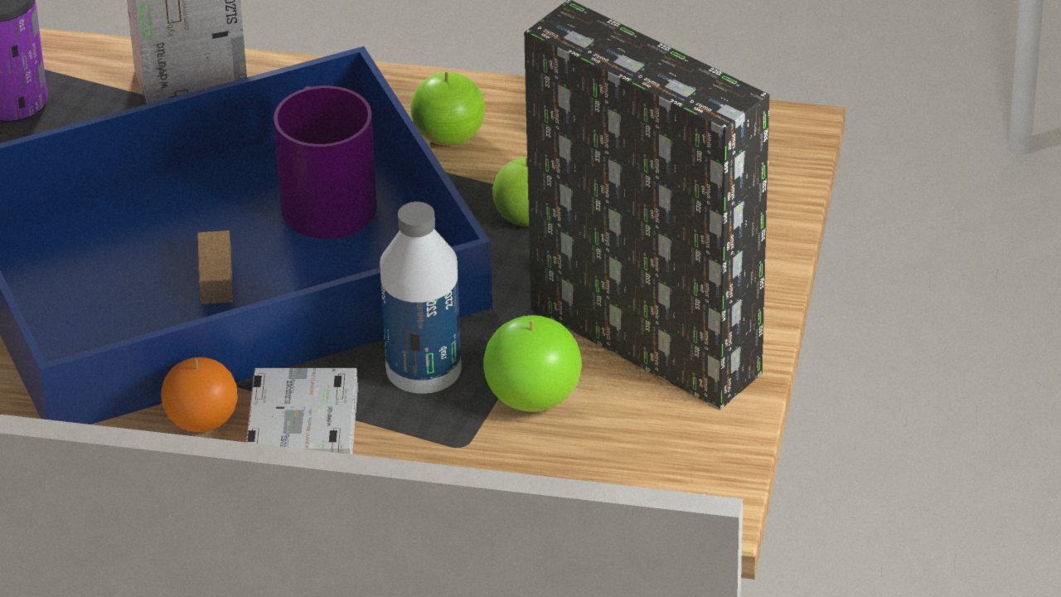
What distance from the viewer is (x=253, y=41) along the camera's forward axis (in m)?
5.018

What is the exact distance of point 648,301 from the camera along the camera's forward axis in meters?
3.296

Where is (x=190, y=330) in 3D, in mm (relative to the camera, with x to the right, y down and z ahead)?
(-283, 27, 3292)

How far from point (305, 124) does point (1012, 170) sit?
151.4cm

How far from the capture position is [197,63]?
11.865 feet

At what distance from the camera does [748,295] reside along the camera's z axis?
128.50 inches

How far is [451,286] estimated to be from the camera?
10.746 feet

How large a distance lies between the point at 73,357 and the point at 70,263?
0.219 metres

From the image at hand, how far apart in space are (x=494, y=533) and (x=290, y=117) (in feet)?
2.128

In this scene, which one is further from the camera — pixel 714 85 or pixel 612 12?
pixel 612 12

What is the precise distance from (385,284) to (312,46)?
176.9 centimetres

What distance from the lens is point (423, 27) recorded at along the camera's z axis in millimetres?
5033

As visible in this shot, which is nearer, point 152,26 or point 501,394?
point 501,394

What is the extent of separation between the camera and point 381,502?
2.957 m

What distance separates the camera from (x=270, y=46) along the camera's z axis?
16.439 ft

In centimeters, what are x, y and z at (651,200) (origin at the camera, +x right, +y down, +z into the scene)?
(9.9, -8.0, 322.2)

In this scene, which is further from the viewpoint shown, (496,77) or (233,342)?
(496,77)
